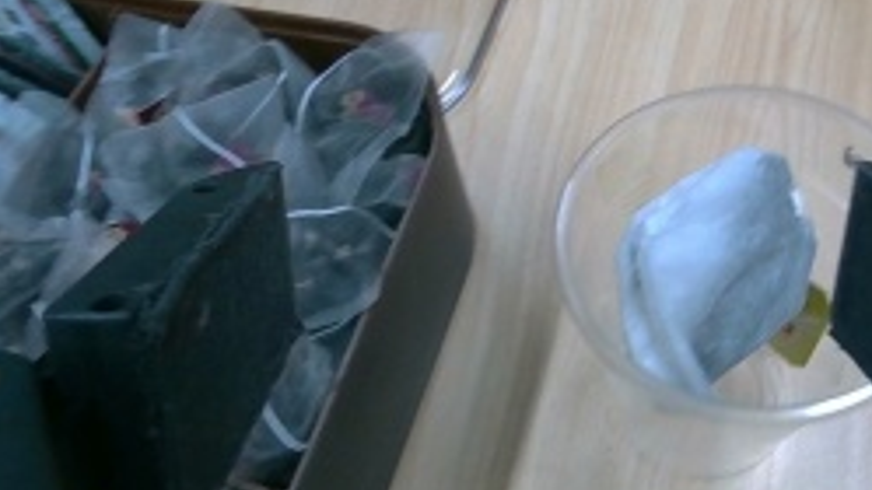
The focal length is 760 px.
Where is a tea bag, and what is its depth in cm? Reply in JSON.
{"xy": [719, 239], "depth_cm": 14.9}
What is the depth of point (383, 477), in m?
0.21
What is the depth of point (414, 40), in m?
0.21
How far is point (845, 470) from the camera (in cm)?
20.3
